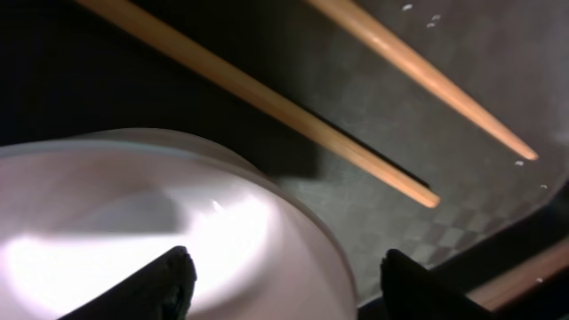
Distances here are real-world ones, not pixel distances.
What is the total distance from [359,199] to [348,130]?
0.110ft

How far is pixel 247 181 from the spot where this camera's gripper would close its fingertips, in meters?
0.030

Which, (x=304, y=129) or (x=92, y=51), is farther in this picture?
(x=304, y=129)

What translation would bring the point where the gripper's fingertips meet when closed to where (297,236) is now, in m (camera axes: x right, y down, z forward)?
(0.005, -0.006, 0.009)

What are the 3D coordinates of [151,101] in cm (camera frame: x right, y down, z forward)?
(-4.2, -1.8, 9.0)

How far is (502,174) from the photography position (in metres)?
0.144

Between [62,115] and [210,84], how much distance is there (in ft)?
0.145

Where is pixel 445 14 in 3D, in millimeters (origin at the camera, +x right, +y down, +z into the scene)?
(57, -53, 103)

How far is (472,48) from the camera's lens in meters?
0.111

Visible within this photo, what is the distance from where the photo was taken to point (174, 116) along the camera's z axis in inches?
3.68

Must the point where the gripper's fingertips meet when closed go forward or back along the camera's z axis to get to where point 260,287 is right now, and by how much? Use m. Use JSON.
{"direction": "forward", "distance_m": 0.023}

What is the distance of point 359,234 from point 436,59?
0.266 ft

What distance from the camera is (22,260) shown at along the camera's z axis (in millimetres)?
96

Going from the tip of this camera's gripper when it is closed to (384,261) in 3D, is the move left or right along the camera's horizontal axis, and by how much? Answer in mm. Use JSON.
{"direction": "right", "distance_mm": 33}

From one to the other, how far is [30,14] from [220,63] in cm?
4.9

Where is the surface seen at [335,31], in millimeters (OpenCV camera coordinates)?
(16, -43, 96)

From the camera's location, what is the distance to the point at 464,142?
12.9 centimetres

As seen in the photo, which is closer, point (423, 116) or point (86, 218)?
point (86, 218)

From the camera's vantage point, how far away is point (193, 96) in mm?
93

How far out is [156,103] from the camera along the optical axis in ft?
0.297

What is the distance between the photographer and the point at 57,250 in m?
0.098

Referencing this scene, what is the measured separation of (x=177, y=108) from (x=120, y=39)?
0.079 ft

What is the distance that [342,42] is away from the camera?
9.8 centimetres

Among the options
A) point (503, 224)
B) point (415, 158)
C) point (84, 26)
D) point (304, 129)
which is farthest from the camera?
point (503, 224)

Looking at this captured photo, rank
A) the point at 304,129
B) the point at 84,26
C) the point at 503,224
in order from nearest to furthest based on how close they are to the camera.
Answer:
the point at 84,26 → the point at 304,129 → the point at 503,224

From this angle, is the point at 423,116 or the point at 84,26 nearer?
the point at 84,26

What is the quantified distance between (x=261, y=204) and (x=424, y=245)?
0.097m
